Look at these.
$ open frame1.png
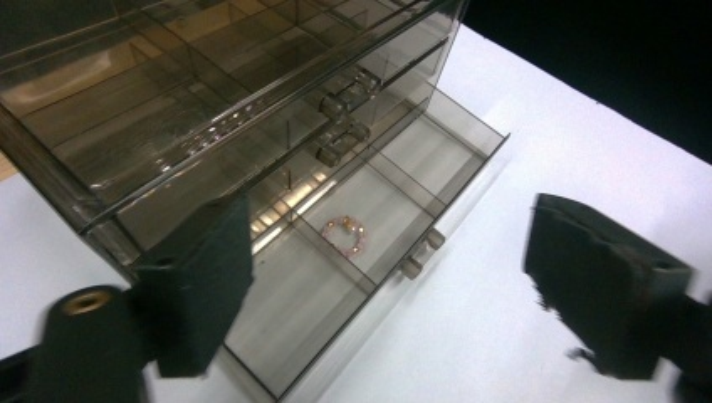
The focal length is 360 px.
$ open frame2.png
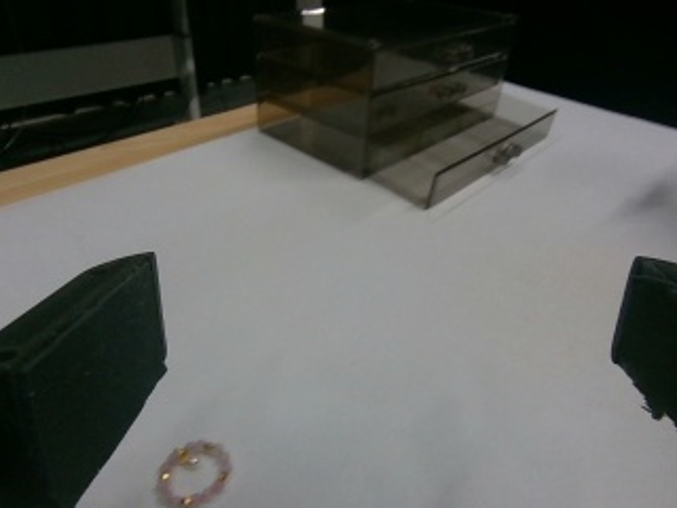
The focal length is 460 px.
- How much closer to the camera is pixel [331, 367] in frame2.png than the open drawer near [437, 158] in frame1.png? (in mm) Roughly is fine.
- 47 millimeters
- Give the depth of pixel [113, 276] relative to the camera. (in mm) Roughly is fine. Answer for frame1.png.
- 191 millimeters
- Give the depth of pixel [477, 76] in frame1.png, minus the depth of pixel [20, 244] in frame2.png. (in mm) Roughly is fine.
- 52 millimeters
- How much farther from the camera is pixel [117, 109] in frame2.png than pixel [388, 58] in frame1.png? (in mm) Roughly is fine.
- 1683 millimeters
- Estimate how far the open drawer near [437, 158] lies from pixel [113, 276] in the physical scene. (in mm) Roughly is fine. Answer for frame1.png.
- 217 millimeters
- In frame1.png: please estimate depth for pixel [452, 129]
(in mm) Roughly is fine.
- 280 millimeters
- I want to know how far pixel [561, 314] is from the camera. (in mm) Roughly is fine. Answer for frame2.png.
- 264 millimeters
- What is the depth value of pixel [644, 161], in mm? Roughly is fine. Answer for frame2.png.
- 446 millimeters
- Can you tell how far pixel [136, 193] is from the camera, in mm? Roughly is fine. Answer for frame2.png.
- 335 millimeters
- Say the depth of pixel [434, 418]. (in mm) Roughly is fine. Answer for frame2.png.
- 203 millimeters
